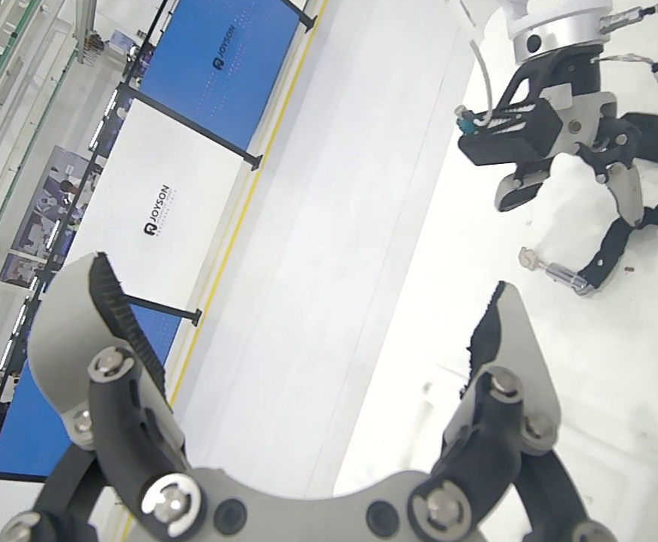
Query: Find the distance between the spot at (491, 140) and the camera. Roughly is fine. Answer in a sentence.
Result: The depth is 0.3 m.
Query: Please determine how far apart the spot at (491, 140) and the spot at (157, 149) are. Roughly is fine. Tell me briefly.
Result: About 2.8 m.
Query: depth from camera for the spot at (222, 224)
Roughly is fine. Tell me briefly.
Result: Somewhere near 3.0 m.
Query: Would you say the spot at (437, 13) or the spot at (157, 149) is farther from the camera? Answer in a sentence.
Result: The spot at (157, 149) lies farther out.
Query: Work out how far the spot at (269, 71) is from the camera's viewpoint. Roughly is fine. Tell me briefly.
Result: 3.1 m or so.
